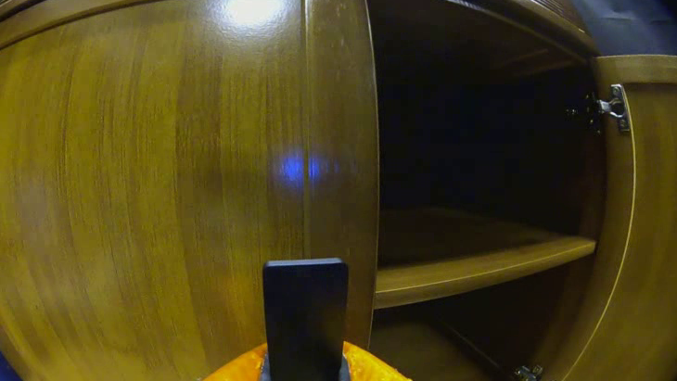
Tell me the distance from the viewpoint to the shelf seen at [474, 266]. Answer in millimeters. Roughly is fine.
177mm from the camera.
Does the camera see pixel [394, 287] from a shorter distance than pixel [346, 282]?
no
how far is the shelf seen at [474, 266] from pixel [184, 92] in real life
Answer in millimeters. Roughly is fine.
I get 200mm.
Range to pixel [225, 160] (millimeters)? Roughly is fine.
116mm or so.
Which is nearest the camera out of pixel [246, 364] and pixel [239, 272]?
Going with pixel [246, 364].
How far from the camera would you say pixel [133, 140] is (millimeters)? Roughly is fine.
Close to 103mm.
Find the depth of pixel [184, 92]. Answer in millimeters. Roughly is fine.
It's about 107mm away.
